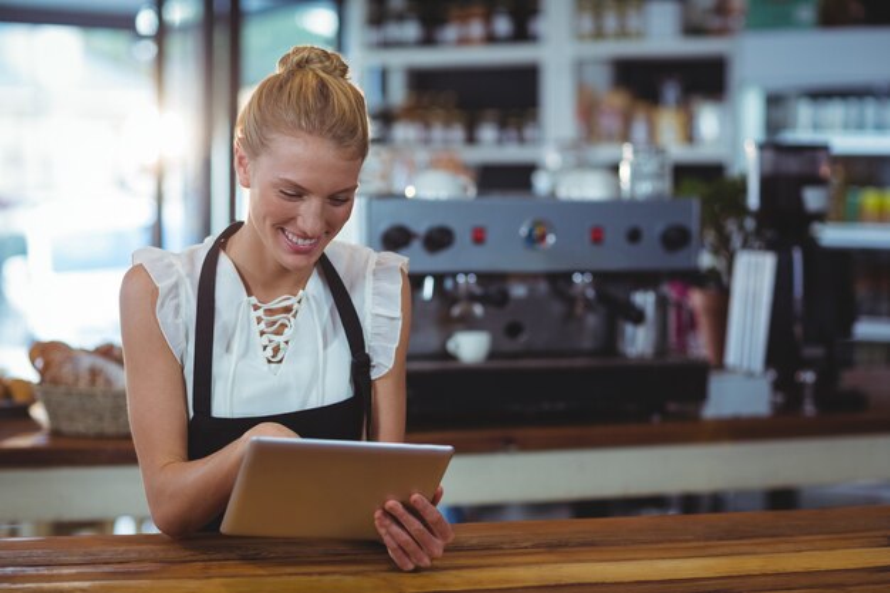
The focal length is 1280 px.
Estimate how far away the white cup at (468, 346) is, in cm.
271.7
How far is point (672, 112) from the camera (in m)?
5.621
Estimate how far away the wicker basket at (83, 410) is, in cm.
248.4
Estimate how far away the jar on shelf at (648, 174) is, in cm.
302.1
